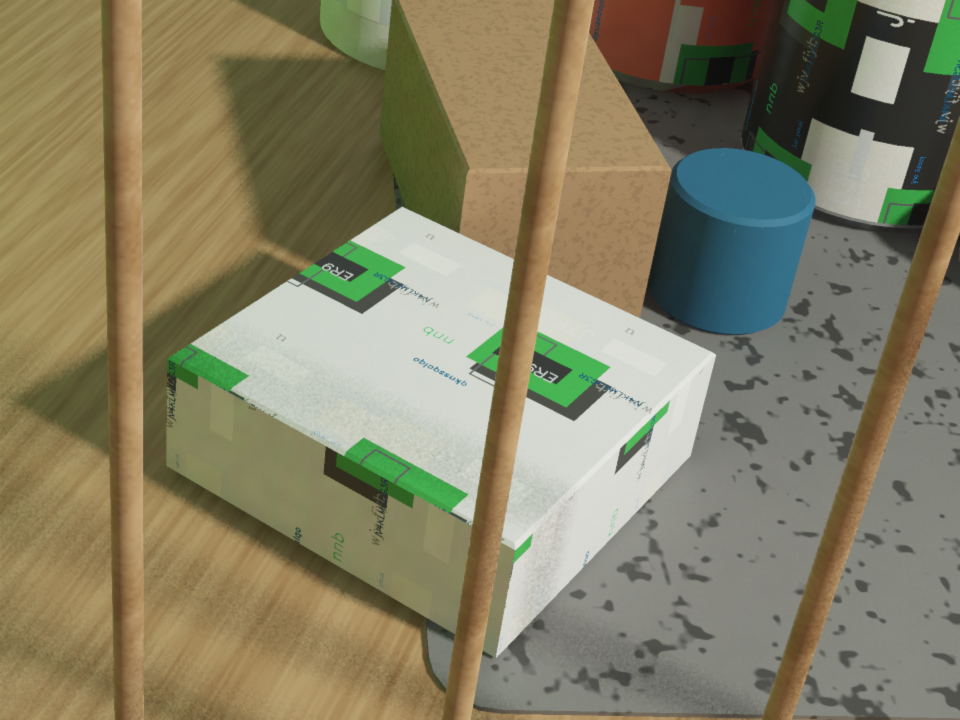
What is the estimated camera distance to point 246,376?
33.5cm

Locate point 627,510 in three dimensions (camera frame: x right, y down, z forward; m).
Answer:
(0.031, 0.032, 0.355)

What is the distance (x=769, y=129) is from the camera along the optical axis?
1.548 ft

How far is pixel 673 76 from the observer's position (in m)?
0.514

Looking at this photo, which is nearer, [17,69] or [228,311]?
[228,311]

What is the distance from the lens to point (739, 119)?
0.515m

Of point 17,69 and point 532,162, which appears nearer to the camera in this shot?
point 532,162

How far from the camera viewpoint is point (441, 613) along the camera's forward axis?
1.067 feet

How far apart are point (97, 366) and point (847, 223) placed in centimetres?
21.4

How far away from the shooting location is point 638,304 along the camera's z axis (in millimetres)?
418

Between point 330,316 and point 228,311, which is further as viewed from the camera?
point 228,311

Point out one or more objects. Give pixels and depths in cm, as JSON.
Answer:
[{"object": "cylinder", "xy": [730, 240], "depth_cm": 40.3}]

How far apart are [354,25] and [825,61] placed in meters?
0.147

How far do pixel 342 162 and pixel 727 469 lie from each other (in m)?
0.153

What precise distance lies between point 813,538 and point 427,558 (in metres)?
0.093

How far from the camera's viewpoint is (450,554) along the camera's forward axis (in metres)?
0.316

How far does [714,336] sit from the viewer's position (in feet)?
1.376

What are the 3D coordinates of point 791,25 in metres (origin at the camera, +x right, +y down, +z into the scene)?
(0.085, -0.091, 0.455)
